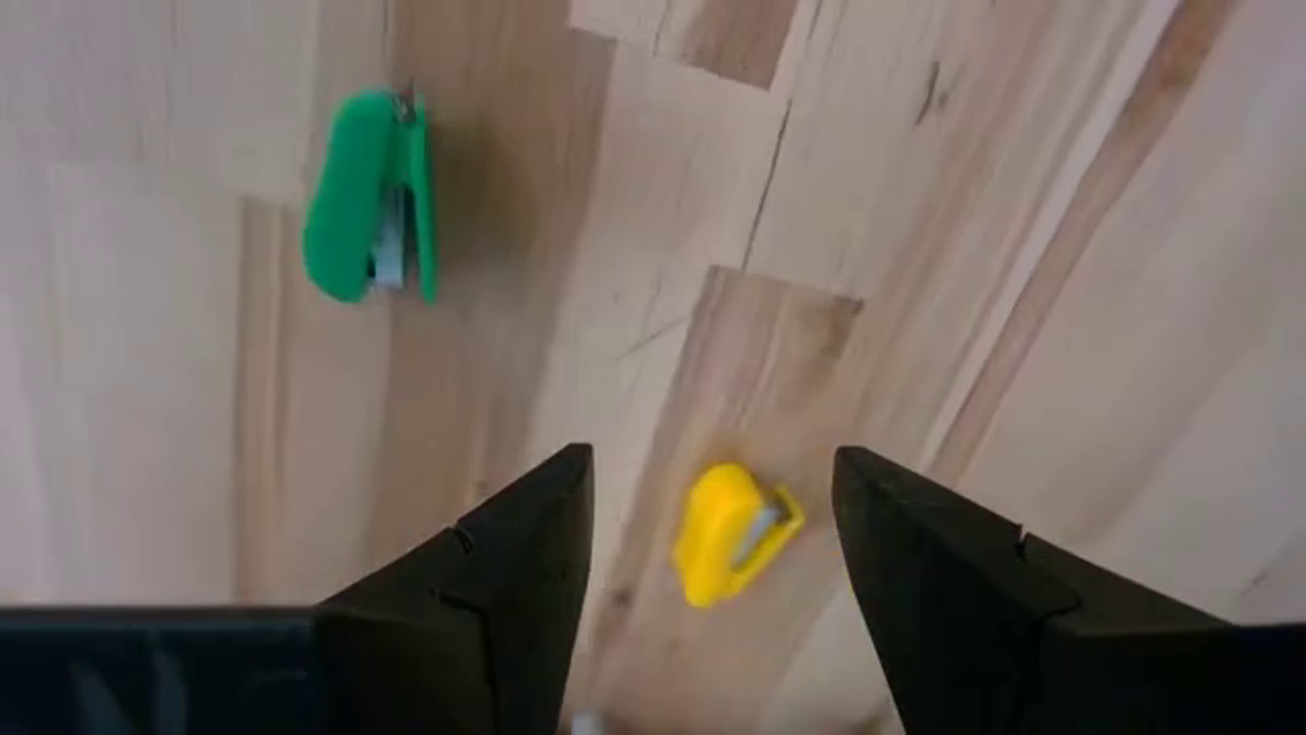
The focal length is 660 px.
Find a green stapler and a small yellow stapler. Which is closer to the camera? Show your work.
Green stapler: at (372, 199), depth ≈ 12.0 cm
Small yellow stapler: at (729, 533), depth ≈ 17.6 cm
Comparison: 12.0 < 17.6
Closer: green stapler
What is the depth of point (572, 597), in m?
0.090
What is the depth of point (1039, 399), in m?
0.198
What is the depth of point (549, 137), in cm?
13.8
